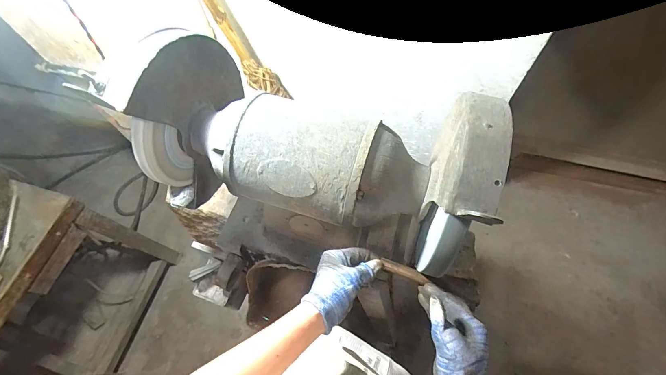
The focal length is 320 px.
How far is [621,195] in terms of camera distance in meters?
1.405

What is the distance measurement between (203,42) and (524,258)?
4.556 feet

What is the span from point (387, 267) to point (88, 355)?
4.913 ft

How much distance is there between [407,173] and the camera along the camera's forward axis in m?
0.409

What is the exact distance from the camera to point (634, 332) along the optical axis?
1.184 m

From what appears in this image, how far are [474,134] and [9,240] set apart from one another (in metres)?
1.091

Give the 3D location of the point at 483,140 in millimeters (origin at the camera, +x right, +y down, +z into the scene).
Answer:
(147, -46, 313)

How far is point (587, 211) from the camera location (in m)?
1.393

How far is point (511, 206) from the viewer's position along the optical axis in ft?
4.655

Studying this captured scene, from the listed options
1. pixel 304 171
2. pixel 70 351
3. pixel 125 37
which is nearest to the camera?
pixel 304 171

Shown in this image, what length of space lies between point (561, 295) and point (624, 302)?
228 mm

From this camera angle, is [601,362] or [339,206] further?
[601,362]

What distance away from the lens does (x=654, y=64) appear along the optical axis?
1.122 metres

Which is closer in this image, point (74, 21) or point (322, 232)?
point (322, 232)

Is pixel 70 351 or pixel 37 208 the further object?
pixel 70 351

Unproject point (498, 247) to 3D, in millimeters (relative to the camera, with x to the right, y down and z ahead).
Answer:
(683, 248, 1325)

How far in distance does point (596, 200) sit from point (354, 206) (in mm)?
1519

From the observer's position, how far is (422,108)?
1018mm

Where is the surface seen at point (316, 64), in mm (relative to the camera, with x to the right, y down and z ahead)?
(-61, -455, 1181)

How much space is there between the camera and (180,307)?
1.343 metres

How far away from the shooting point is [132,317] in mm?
1239

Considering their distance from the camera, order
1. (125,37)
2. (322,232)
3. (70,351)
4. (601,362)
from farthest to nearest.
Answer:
(70,351) > (601,362) > (125,37) > (322,232)

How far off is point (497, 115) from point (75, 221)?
1.069 m
